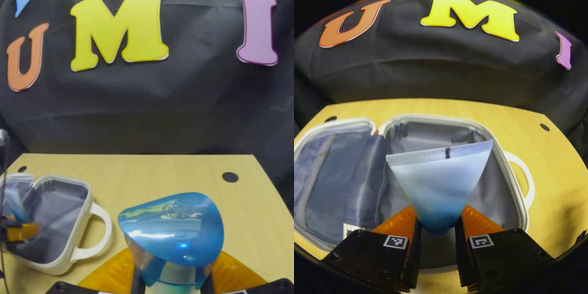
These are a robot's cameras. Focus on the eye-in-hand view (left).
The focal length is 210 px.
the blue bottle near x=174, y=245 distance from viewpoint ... 2.7 inches
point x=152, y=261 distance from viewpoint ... 2.8 inches
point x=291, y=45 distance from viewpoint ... 19.9 inches
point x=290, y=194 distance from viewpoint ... 32.1 inches
